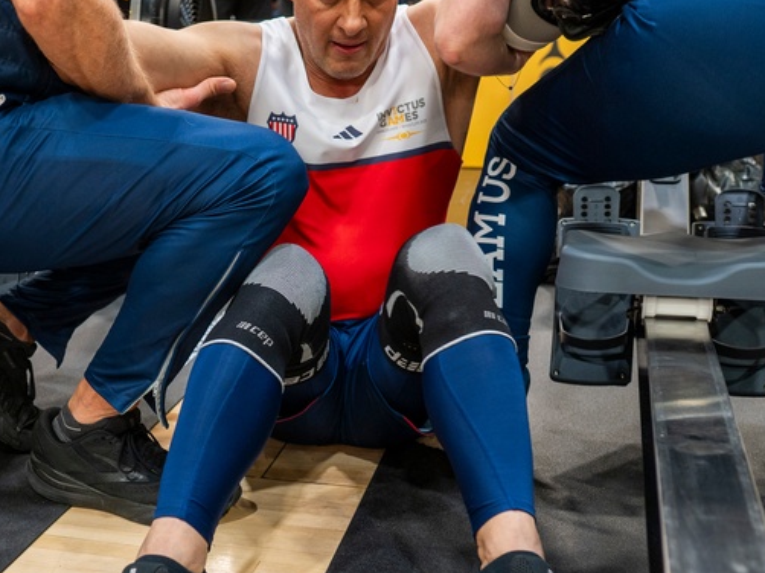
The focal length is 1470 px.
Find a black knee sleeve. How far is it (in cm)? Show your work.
Location: (438, 296)
Edges: (401, 366), (468, 233)
Size in the image = sqrt((468 - 401)**2 + (366 - 233)**2) = 149 px
Real size ~ 18.5 cm
Depth = focal length * real size / size in the image = 1470 * 18.5 / 149 = 182.5 cm
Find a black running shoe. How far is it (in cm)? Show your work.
Location: (102, 467)
Edges: (31, 451), (241, 494)
Size in the image = sqrt((241 - 31)**2 + (494 - 451)**2) = 214 px
Real size ~ 30.0 cm
Depth = focal length * real size / size in the image = 1470 * 30.0 / 214 = 206.1 cm
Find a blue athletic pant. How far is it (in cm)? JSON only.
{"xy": [716, 112], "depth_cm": 176.4}
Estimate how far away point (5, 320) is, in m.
2.263
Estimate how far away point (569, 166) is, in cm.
191.2
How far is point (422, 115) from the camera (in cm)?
210.4
